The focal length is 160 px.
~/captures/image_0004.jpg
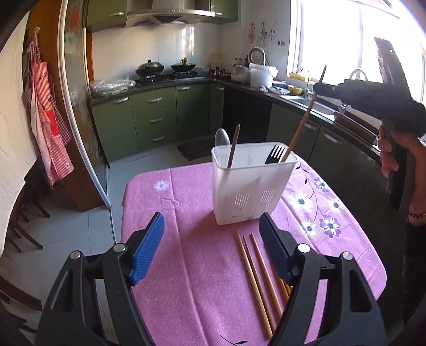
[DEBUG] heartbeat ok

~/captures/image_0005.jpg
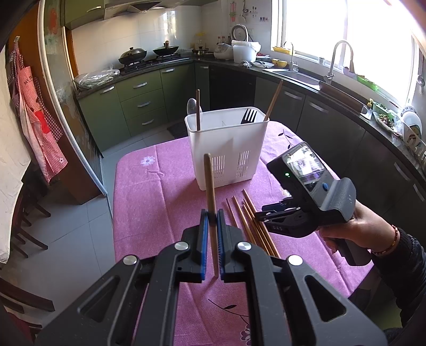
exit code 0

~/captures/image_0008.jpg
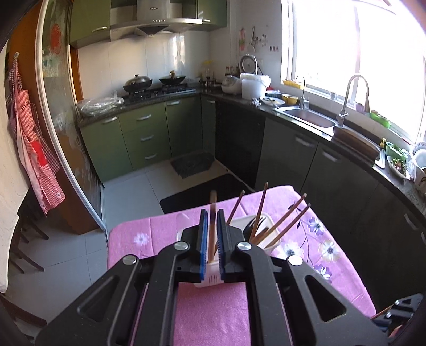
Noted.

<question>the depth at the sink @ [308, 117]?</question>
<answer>approx. 106 centimetres</answer>
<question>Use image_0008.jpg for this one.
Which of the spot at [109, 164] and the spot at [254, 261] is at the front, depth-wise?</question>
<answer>the spot at [254, 261]</answer>
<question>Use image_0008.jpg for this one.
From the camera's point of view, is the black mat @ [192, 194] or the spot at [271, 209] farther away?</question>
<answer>the black mat @ [192, 194]</answer>
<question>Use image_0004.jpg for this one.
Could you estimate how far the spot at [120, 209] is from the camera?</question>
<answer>approx. 121 centimetres</answer>
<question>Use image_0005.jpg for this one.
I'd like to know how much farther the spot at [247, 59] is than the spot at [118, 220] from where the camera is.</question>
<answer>approx. 81 centimetres</answer>
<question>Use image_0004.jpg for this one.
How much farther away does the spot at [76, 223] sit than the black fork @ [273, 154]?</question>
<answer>approx. 73 centimetres</answer>
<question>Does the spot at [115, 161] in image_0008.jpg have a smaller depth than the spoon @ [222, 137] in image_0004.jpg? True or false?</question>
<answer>false</answer>
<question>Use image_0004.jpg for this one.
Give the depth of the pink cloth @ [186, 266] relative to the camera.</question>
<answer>approx. 26 centimetres</answer>
